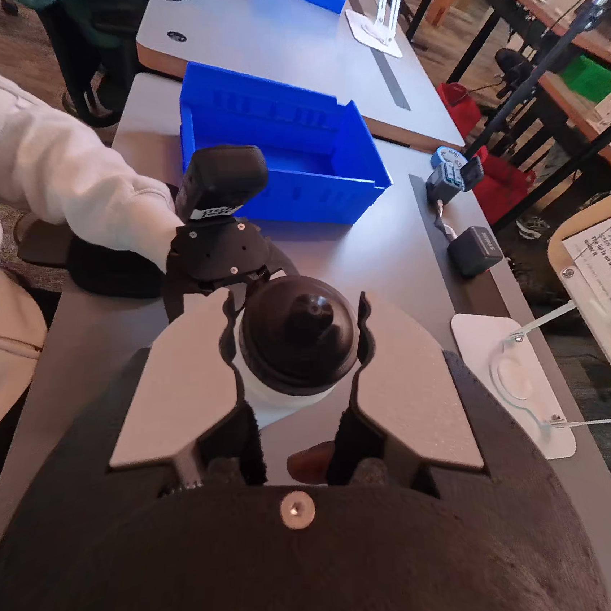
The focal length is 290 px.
Along the camera's viewing axis, the blue bin at column 288, row 143 is 557mm out.
Taking depth into account, the blue bin at column 288, row 143 and the spot at pixel column 396, row 204 are 246mm apart.
The spot at pixel column 498, row 166 and the spot at pixel column 54, row 299 are 2456mm apart.
The extra depth of the spot at pixel column 546, row 109 over the spot at pixel column 396, row 204 is 1102mm.
From where the picture was taken, the spot at pixel column 54, row 299 is about 374mm away.
